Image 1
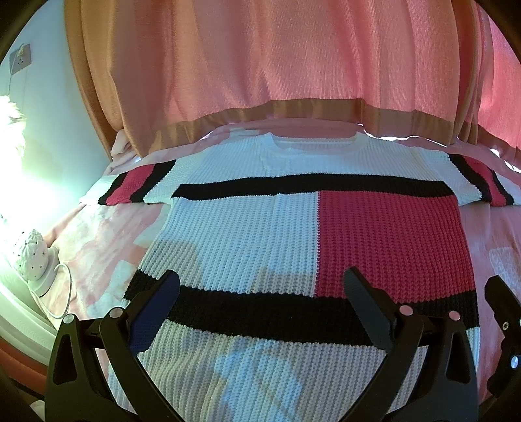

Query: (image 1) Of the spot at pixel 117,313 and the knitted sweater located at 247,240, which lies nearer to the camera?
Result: the spot at pixel 117,313
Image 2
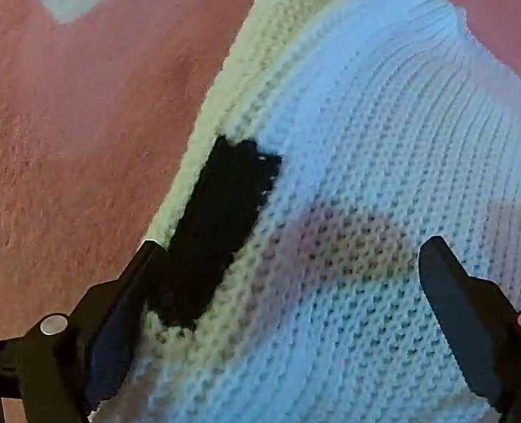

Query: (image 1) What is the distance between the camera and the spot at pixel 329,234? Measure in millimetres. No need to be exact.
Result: 224 millimetres
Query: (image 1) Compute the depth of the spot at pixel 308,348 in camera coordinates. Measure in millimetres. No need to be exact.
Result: 143 millimetres
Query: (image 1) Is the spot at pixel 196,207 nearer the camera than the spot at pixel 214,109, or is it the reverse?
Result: the spot at pixel 196,207
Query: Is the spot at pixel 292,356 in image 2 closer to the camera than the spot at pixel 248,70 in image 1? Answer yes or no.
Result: yes
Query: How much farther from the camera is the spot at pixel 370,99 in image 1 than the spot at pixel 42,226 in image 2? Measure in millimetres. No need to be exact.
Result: 219 millimetres
